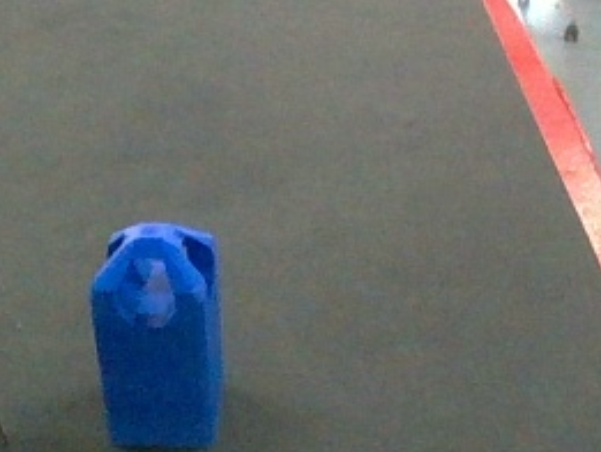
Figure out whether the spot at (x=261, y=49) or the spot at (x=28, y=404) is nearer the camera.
The spot at (x=28, y=404).
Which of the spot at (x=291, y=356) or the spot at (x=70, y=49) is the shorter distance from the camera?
The spot at (x=291, y=356).
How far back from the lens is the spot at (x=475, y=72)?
823 mm.
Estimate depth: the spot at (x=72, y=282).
516 mm.
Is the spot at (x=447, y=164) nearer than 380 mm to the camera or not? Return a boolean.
False
